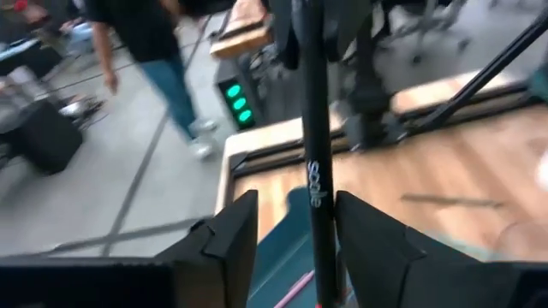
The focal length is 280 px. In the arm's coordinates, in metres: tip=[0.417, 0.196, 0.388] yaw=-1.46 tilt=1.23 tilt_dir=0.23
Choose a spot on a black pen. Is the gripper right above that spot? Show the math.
Black pen: pixel (316, 162)
Where the gripper would land: below the image
Gap right in the image ≈ 0.011 m
Gap up in the image ≈ 0.003 m
Image right, in the arm's axes = (cos(yaw), sin(yaw)) = (cos(-1.46), sin(-1.46)) = (0.111, -0.994)
Image up, in the arm's axes = (-sin(yaw), cos(yaw)) = (0.994, 0.111)
Move = gap right * image right + gap up * image up = 0.011 * (0.111, -0.994) + 0.003 * (0.994, 0.111) = (0.004, -0.011) m
Target = tip + move = (0.417, 0.196) + (0.004, -0.011) = (0.421, 0.185) m
Length of the move = sqrt(0.004^2 + (-0.011)^2) = 0.012 m
Lined up (within 0.02 m)? 0.012 < 0.02, so yes
